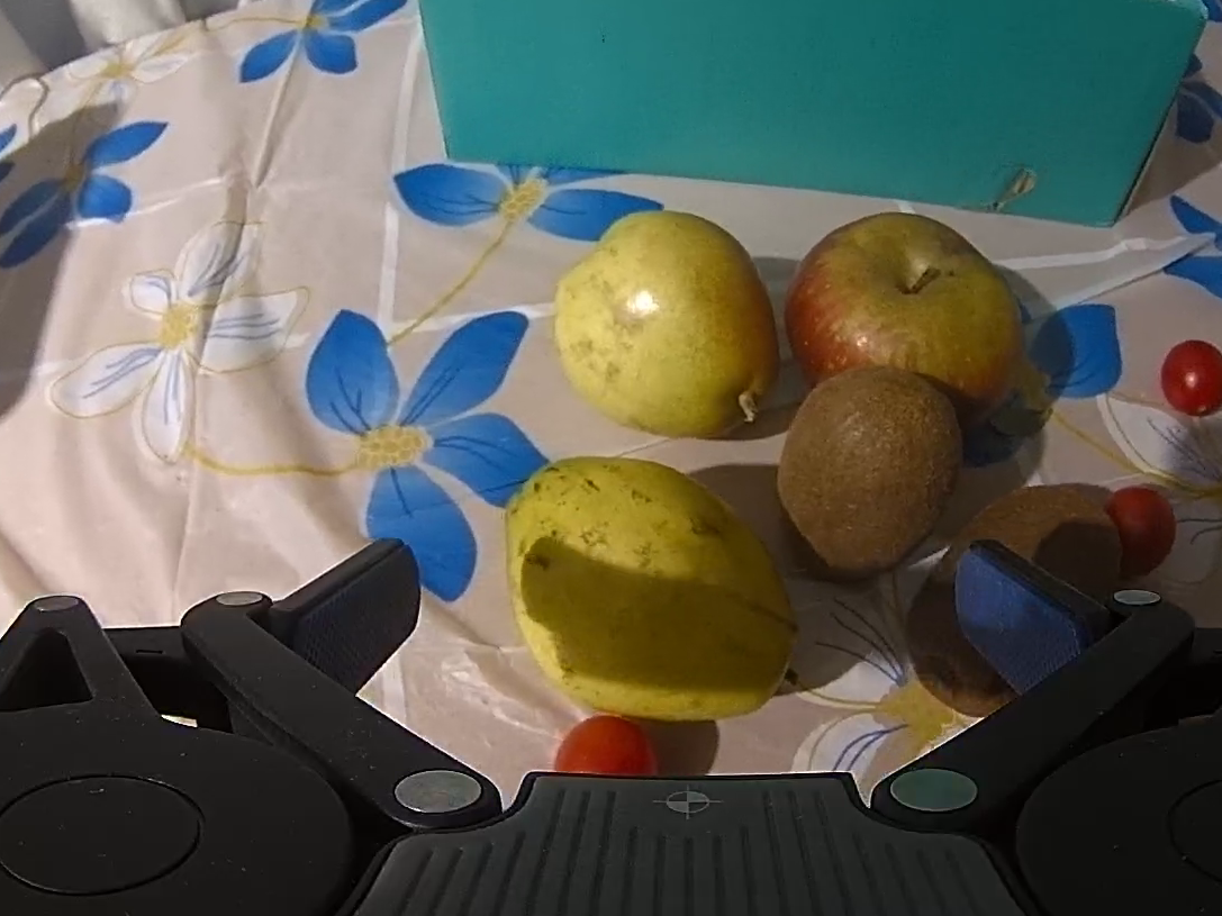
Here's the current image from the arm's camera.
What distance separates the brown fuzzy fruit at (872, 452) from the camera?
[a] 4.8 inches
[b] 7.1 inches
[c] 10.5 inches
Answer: [b]
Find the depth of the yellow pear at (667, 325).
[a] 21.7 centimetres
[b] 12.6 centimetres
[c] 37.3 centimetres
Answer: [a]
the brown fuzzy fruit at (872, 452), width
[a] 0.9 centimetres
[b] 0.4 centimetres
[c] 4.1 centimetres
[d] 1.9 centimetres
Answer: [c]
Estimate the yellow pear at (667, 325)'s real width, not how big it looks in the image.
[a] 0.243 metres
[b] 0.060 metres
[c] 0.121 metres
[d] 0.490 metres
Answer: [b]
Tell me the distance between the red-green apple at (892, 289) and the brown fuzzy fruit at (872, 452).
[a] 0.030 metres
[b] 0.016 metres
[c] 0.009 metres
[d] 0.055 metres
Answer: [d]
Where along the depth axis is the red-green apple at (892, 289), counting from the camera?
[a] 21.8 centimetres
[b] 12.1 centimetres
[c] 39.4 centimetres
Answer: [a]
